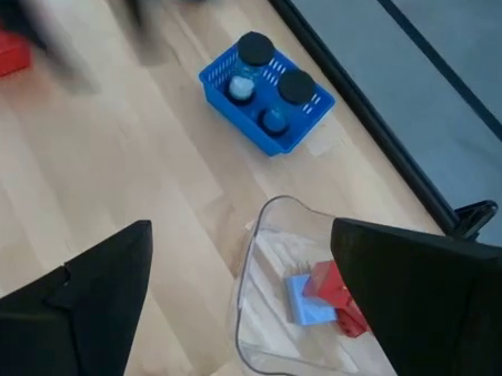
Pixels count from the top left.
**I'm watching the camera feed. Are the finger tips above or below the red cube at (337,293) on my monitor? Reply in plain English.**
In the photo, the finger tips are above the red cube at (337,293).

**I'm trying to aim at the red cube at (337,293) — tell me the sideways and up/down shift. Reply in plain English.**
Roughly 11.7 cm right and 18.9 cm down.

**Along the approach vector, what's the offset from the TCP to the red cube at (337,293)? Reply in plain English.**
Estimated 20.9 cm.

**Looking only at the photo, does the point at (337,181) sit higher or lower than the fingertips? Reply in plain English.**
The point at (337,181) is higher in the photo.

